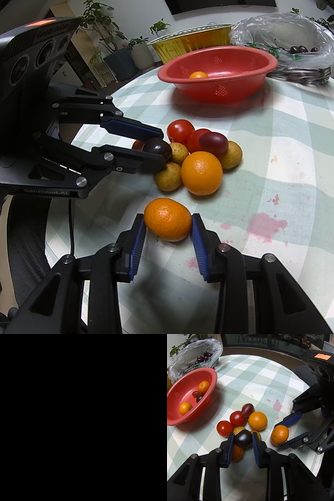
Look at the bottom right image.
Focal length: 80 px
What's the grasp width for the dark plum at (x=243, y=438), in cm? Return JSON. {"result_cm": 2.7}
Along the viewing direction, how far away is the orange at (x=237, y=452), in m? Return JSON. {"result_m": 0.116}
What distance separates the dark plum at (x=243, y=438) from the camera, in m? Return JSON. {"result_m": 0.113}
